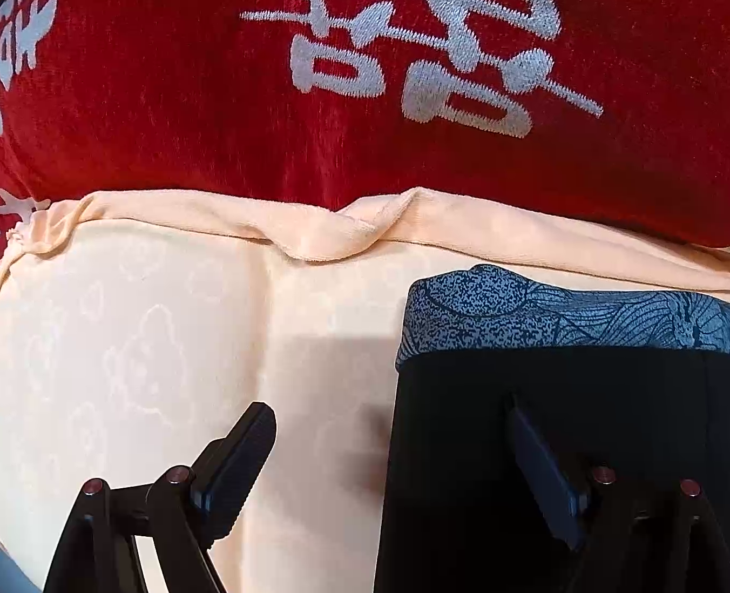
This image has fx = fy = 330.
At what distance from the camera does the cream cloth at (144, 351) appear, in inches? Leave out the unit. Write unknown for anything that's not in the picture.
7.7
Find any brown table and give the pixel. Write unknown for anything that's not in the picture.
unknown
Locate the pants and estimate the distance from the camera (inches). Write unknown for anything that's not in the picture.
(576, 432), 3.9 in
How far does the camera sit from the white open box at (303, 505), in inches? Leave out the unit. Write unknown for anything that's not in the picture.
unknown
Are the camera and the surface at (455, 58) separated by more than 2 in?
yes
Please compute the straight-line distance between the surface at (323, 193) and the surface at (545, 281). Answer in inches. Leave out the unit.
6.2
